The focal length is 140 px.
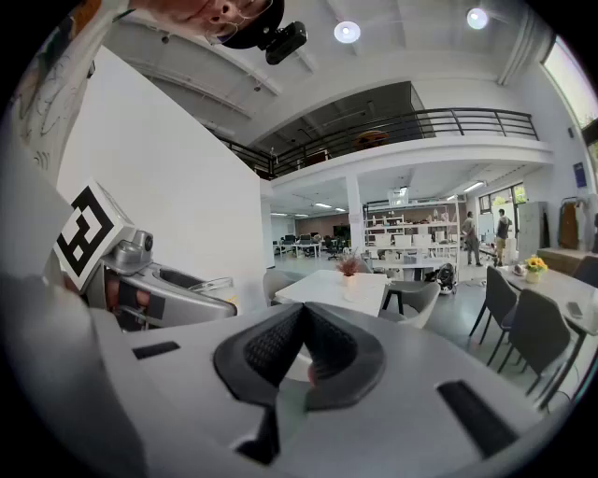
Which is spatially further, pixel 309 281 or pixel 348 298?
pixel 309 281

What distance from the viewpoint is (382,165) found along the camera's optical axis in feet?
7.930

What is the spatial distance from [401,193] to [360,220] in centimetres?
102.7

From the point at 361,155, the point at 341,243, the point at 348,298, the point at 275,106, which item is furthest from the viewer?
the point at 341,243

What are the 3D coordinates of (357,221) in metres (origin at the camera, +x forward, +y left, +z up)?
(2.817, -1.154, 0.278)

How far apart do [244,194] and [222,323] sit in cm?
184.2

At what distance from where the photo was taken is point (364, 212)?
284.7 cm

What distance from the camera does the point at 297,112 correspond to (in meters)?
3.202

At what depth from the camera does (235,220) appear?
1536 mm

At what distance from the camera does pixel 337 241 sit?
6269mm

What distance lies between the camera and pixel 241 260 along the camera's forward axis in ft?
5.139

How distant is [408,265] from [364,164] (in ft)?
7.394

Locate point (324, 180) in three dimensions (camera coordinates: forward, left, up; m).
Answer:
(3.215, -0.542, 1.299)

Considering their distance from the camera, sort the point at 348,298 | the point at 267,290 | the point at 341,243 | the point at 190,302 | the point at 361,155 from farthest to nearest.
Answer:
1. the point at 341,243
2. the point at 361,155
3. the point at 267,290
4. the point at 348,298
5. the point at 190,302

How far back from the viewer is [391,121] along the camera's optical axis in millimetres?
2395

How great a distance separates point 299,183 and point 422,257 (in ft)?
11.231

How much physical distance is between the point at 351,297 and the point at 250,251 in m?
1.333

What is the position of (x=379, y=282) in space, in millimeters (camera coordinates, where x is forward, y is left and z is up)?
(979, -601, -367)

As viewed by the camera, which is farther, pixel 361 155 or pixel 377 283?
pixel 361 155

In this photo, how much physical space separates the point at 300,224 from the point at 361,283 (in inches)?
231.76

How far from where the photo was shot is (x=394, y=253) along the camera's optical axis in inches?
107.26

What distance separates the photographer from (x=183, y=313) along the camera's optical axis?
84 millimetres

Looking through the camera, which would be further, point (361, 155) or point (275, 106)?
point (275, 106)
